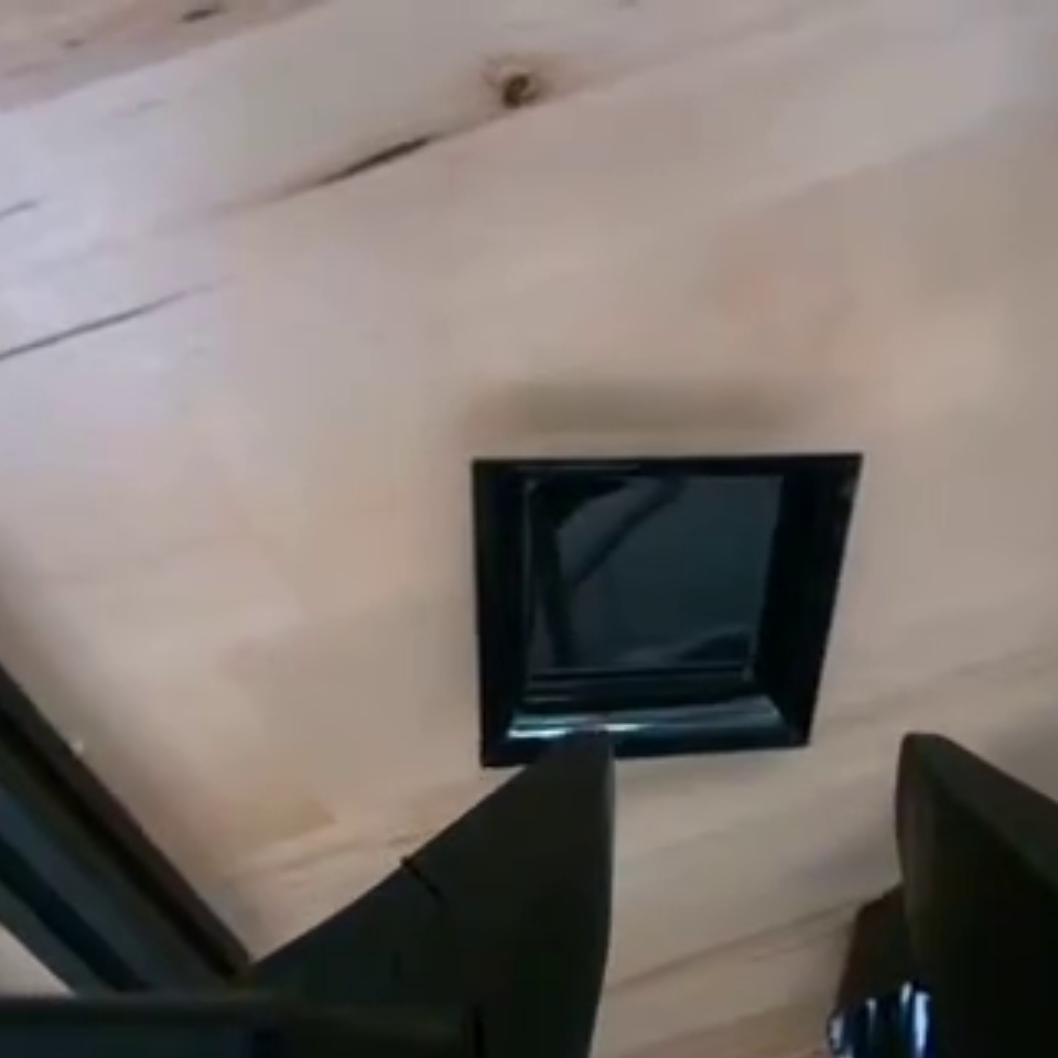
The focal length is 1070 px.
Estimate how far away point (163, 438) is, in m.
0.17
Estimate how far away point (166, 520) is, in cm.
17.5
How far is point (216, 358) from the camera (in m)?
0.16
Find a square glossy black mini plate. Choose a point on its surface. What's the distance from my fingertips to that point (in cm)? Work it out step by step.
Where the fingertips would meet: pixel (777, 792), depth ≈ 11.0 cm
Square glossy black mini plate: pixel (652, 560), depth ≈ 19.3 cm
Forward = object depth - fingertip depth = 19.3 - 11.0 = 8.3 cm
Right of the fingertips ≈ -1.5 cm
Down from the fingertips ≈ -2.7 cm
Total distance = sqrt(forward^2 + right^2 + down^2) = sqrt(8.3^2 + (-1.5)^2 + (-2.7)^2) = 8.9 cm
